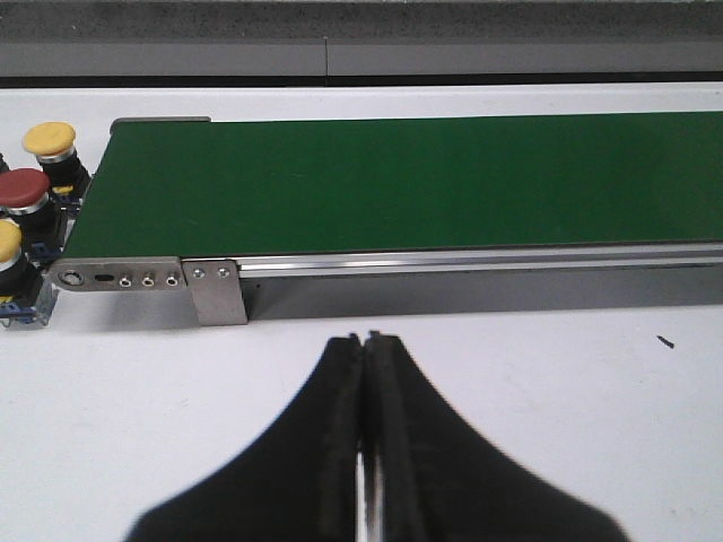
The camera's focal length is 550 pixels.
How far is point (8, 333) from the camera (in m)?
0.390
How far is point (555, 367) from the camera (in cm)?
38.2
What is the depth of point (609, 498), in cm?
32.4
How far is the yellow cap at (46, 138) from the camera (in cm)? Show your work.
Real size ~ 3.6 cm
Opposite edges: (24, 138), (73, 138)
Size in the image = 73 - 24 = 49 px
Depth = focal length * real size / size in the image = 550 * 3.6 / 49 = 40.4 cm
